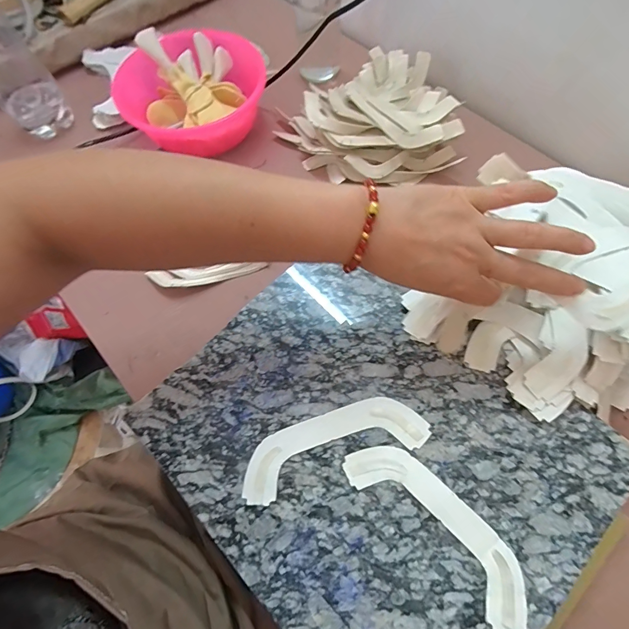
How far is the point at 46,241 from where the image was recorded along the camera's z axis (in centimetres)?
21.6

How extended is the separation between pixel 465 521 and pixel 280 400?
18.1 cm

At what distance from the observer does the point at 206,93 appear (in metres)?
0.479

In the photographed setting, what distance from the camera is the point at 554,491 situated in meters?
0.305

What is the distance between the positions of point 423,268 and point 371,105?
0.318m

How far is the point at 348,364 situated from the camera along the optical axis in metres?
0.357

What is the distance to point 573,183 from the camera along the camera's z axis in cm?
38.9

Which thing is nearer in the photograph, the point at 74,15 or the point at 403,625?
the point at 403,625

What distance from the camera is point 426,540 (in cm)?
29.5

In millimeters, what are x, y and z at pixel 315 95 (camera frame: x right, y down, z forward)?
(1, -281, 476)

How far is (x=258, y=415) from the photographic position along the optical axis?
1.115 feet

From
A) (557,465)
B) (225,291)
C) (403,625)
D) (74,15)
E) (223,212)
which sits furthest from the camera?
(74,15)

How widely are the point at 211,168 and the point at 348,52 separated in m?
0.466

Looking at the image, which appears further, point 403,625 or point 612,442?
point 612,442

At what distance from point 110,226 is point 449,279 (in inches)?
8.69

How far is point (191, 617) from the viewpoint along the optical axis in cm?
32.3

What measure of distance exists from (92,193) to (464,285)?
0.795 feet

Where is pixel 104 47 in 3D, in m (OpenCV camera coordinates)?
(-0.345, -0.438, 0.607)

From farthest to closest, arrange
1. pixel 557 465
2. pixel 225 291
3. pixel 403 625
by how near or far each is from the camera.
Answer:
pixel 225 291 > pixel 557 465 > pixel 403 625

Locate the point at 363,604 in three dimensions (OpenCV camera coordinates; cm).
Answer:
(3.7, 21.9, 28.0)

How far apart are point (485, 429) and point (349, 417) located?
12.0 cm

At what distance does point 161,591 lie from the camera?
0.326 metres

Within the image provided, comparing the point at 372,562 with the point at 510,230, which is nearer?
the point at 510,230
